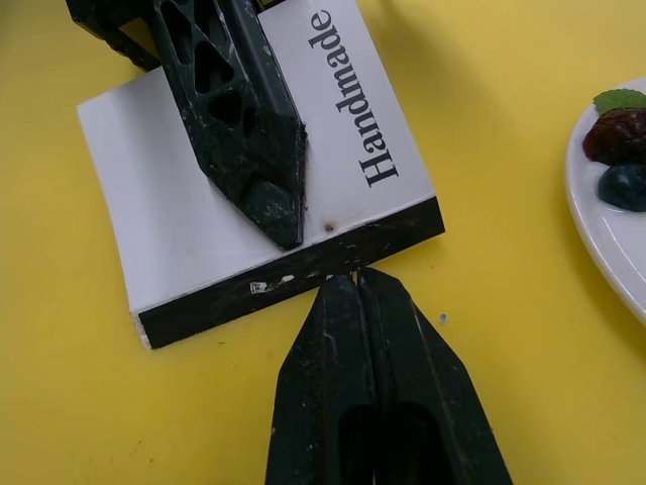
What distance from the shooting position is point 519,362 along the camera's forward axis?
0.096 m

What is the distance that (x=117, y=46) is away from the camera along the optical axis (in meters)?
0.117

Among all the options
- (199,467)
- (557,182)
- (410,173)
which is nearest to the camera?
(199,467)

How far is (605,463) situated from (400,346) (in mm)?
61

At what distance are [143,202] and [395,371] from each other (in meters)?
0.076

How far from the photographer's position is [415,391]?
61 millimetres

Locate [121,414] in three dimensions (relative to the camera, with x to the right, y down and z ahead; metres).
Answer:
(-0.045, 0.039, 0.088)

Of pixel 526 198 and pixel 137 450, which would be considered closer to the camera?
pixel 137 450

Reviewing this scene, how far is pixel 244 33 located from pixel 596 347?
119mm

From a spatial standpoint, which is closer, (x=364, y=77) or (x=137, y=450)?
(x=137, y=450)

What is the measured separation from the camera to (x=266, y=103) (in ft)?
0.322

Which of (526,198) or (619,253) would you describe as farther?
(526,198)

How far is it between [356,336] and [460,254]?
0.171ft

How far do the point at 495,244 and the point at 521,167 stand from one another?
1.32 inches

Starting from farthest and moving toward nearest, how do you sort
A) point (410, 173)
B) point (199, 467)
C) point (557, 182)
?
point (557, 182), point (410, 173), point (199, 467)

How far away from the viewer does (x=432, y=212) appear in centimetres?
10.2

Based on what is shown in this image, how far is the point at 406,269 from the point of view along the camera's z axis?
107mm

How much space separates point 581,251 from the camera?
0.112m

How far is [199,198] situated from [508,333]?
3.36 inches

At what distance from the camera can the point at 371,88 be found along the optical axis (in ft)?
0.353

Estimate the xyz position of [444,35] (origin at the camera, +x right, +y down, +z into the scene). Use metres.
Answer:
(0.052, -0.086, 0.166)

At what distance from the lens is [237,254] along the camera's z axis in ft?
0.319

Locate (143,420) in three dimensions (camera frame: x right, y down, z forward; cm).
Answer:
(-4.0, 4.0, 8.8)
